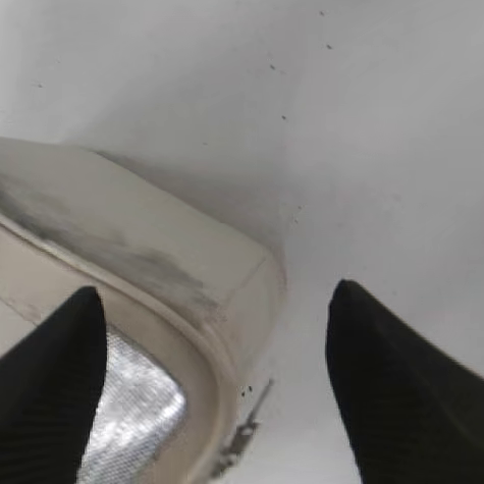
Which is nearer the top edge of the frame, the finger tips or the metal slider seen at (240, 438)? the finger tips
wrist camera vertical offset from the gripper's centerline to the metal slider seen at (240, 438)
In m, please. down 0.160 m
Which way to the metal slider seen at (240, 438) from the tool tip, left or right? right
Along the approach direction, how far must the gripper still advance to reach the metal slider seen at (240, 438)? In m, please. approx. 0.111 m
